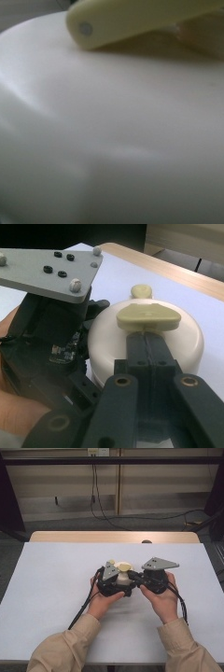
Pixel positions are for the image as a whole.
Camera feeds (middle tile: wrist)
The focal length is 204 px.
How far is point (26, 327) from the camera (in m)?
0.11
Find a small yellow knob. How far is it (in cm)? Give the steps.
Location: (141, 290)
Endpoints: (131, 291), (151, 291)
Span in the image = 151 − 131 = 20 px
Real span ≈ 1.8 cm
Distance from the camera = focal length × real span / span in the image = 204 × 1.8 / 20 = 18.4 cm
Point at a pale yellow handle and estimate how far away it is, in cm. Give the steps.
Location: (149, 316)
Endpoints: (117, 317), (180, 317)
Span in the image = 180 − 117 = 63 px
Real span ≈ 3.0 cm
Distance from the camera = focal length × real span / span in the image = 204 × 3.0 / 63 = 9.7 cm
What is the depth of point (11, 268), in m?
0.09
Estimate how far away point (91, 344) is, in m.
0.12
